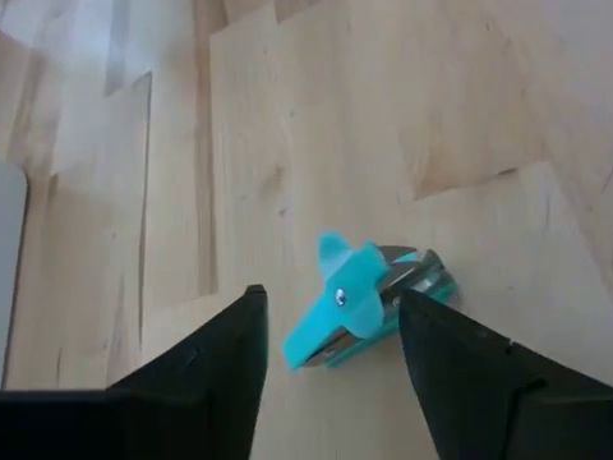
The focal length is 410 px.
> The point at x=196, y=355 and the point at x=611, y=46: which is further from the camera?
The point at x=611, y=46.
> In three-dimensional space, how far apart are the point at x=434, y=368 and the point at x=611, y=46 in centimeters?
18.3 centimetres.
> What's the extra depth of the point at x=535, y=116 beyond the point at x=434, y=368 in centimeters?
10.0 centimetres.
> What's the depth of the point at x=396, y=404 in this frame in centimeters?
15.9 centimetres.
> Of the point at x=59, y=382 and the point at x=552, y=207, which has the smaller depth?
The point at x=552, y=207.
> Next, the distance between the point at x=535, y=116 and the point at x=396, y=404. Use centimeters.
13.7 centimetres.
